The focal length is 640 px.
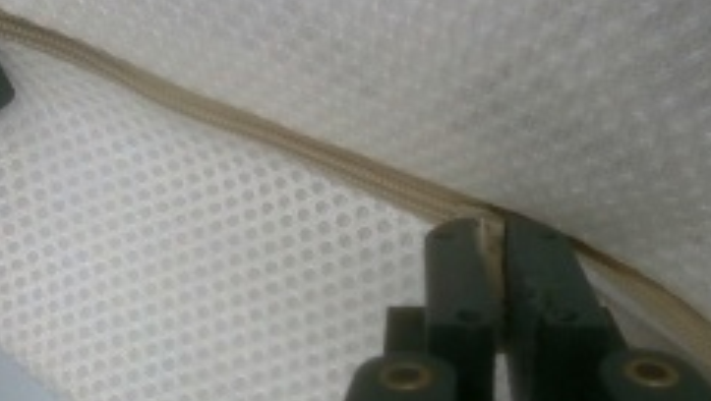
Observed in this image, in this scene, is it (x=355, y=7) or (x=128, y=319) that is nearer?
(x=355, y=7)

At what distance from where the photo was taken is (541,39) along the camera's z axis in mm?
92

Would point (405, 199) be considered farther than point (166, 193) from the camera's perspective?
No

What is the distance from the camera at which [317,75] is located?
11.0cm

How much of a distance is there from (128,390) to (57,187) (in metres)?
0.05

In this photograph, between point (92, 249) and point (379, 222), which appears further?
point (92, 249)

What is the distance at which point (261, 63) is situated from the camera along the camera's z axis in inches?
4.42

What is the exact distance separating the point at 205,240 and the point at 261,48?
4.7cm

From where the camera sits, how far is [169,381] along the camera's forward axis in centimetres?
14.2

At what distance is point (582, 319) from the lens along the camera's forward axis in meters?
0.07

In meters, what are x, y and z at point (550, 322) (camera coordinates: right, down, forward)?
(0.021, 0.013, 0.067)

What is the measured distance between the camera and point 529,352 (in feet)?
0.23

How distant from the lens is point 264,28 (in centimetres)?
10.6

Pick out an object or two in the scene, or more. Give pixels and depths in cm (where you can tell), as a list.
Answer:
- tan zipper (293, 145): 12.5 cm
- mesh (691, 63)

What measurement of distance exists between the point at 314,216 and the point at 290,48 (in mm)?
31

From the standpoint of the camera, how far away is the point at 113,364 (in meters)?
0.14

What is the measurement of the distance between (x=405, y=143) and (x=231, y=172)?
44 mm

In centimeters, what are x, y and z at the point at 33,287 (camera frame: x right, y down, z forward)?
(-6.8, 1.9, 14.4)
